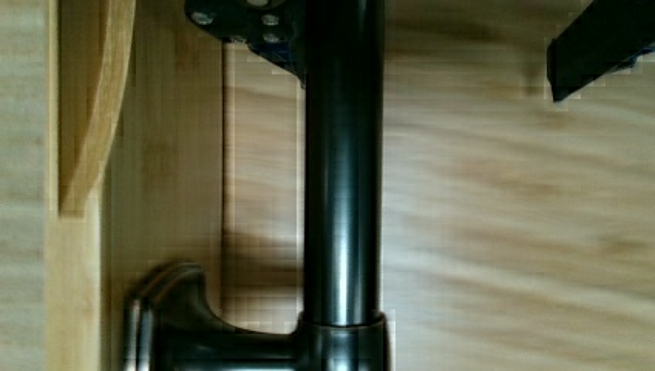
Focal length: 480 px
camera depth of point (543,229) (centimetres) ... 19.9
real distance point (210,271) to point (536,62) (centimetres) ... 15.6
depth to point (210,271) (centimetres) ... 18.3
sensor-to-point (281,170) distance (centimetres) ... 20.1
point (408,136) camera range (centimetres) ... 19.9
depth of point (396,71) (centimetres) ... 19.9
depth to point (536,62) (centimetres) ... 19.7
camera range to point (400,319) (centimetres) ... 20.1
